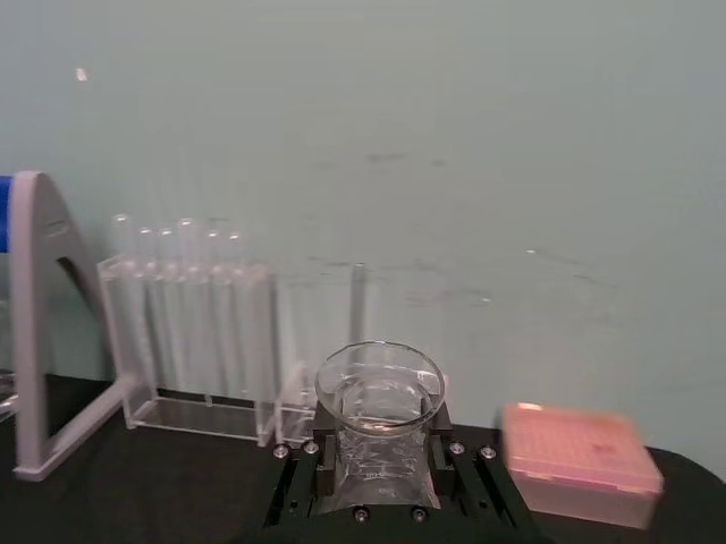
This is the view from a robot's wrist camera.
The point at (354, 258) is how far from the camera (inches)?
17.6 in
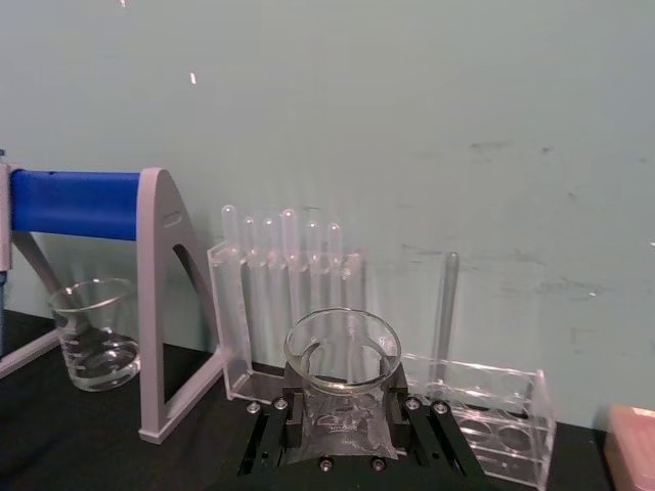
The point at (546, 60) is how far from the camera (inches)?
12.6 in
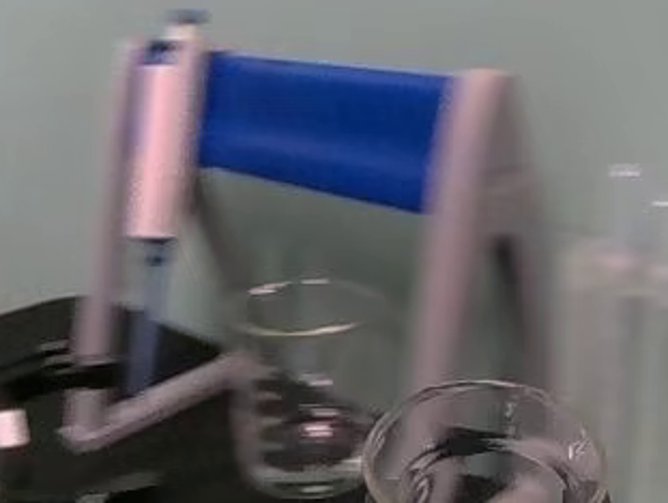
The point at (321, 336) is how far from the camera (inches)?
19.5 in
